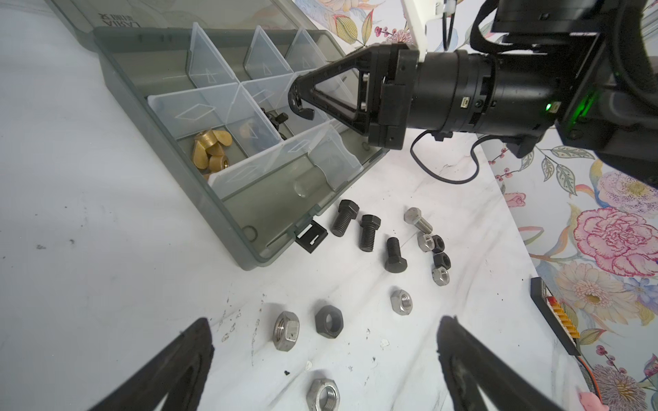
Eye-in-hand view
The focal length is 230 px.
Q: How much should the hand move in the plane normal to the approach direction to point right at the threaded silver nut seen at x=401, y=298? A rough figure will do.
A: Right: 9 centimeters; down: 13 centimeters.
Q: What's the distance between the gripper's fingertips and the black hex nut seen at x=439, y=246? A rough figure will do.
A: 34 centimeters.
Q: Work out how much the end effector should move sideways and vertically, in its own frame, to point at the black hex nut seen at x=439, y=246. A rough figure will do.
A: Right: 19 centimeters; down: 14 centimeters.
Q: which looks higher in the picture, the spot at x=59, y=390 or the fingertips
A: The fingertips.
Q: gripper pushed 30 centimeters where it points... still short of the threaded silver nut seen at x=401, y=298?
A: No.
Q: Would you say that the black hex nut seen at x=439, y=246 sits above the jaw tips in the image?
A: Yes.
